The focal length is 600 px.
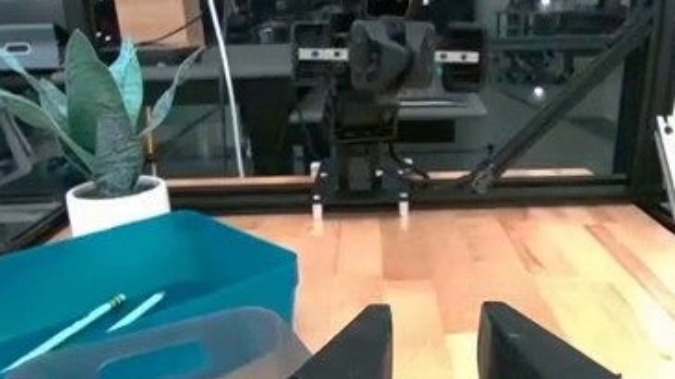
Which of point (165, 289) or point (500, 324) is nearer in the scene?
point (500, 324)

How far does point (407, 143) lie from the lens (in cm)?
109.6

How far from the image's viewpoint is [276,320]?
0.339m

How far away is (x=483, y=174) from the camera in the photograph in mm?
746

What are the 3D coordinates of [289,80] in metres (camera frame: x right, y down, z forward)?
(-0.083, -0.193, 1.092)

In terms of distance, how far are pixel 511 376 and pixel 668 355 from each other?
0.411 metres

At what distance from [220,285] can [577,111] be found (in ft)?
1.788

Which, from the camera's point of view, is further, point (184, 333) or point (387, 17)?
point (387, 17)

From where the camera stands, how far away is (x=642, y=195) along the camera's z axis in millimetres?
735

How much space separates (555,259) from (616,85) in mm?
292

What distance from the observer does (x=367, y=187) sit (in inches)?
29.64

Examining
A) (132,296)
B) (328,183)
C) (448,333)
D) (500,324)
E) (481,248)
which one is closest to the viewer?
(500,324)

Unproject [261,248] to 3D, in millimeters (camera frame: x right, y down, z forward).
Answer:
(-61, 49, 490)

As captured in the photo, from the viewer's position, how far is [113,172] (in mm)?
610

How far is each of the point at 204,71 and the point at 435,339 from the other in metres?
0.783

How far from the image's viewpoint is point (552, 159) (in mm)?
826

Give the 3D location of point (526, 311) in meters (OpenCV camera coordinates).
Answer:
(0.159, 0.103, 0.489)

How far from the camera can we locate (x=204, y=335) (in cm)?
34.5

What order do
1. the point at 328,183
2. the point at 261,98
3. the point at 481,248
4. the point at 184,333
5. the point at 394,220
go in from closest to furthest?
the point at 184,333 → the point at 481,248 → the point at 394,220 → the point at 328,183 → the point at 261,98

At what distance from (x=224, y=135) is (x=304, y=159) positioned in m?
0.152

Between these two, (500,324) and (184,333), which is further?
(184,333)

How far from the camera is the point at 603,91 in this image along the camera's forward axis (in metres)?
0.775

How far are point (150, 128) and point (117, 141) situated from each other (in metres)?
0.039
